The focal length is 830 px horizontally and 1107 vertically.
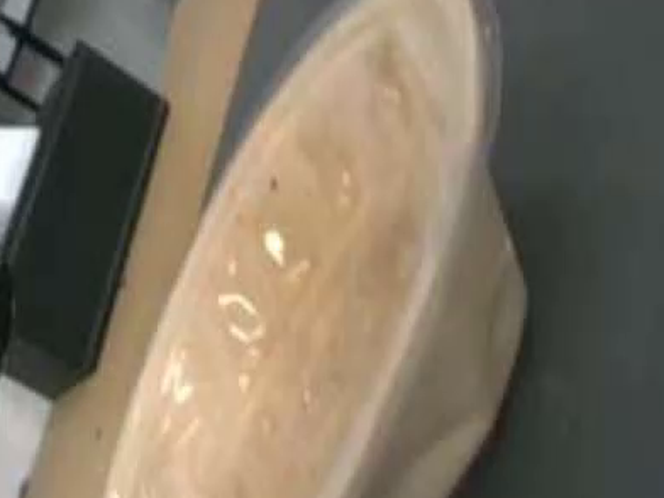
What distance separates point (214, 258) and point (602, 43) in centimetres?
14.8

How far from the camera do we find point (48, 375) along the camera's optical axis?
26.20 inches

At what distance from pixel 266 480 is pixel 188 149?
39.0cm

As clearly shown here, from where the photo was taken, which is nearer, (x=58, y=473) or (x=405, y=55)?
(x=405, y=55)

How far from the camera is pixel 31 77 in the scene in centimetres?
266.3

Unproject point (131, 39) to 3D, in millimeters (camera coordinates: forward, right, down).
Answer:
(2945, -740, -577)

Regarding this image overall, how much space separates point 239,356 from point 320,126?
72mm

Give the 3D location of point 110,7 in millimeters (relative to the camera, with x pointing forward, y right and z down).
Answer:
(2888, -802, -656)

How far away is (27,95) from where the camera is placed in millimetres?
2563

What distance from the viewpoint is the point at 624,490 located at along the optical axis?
20.9 cm

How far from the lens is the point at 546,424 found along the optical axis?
0.778 feet

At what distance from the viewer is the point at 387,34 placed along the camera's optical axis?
9.93 inches

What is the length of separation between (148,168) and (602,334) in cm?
55.6

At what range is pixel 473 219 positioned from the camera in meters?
0.20

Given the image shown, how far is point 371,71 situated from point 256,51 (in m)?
0.33

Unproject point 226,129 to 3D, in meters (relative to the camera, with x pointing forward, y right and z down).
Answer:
(0.579, -0.076, -0.064)

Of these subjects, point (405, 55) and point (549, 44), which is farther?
point (549, 44)

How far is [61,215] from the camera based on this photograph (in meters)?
0.67

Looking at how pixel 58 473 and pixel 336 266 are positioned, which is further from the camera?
pixel 58 473

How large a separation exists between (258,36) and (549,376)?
0.39 m

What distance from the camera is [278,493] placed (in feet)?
0.91

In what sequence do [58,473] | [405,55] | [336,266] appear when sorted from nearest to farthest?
[405,55] → [336,266] → [58,473]

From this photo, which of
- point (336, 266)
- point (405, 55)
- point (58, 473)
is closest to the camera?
point (405, 55)
